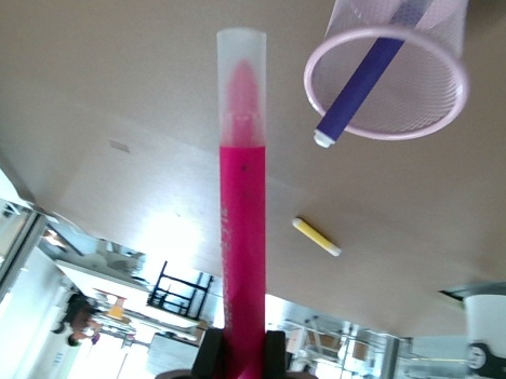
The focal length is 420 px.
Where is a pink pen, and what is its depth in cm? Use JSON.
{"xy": [240, 44], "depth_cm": 12.0}
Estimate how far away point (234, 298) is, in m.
0.138
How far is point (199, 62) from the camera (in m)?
0.403
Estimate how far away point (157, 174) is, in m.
0.686
